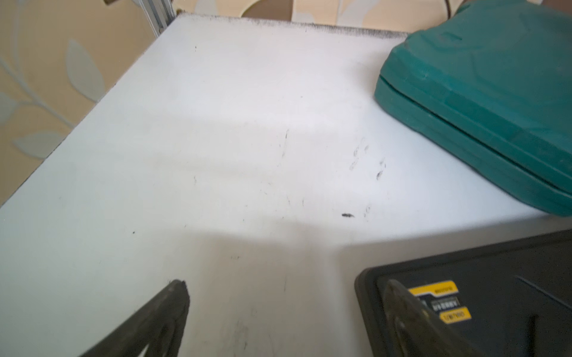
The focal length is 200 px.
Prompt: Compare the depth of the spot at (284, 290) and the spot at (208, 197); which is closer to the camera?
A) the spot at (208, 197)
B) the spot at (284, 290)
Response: B

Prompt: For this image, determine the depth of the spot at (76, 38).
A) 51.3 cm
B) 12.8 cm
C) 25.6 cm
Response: C

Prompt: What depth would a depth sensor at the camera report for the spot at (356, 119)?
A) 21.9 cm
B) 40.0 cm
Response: A

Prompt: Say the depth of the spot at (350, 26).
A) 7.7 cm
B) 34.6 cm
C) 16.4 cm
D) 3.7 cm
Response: B

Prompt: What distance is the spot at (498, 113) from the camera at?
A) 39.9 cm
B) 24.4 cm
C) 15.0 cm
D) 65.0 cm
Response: C

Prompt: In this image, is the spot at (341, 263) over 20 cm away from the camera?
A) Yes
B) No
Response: B

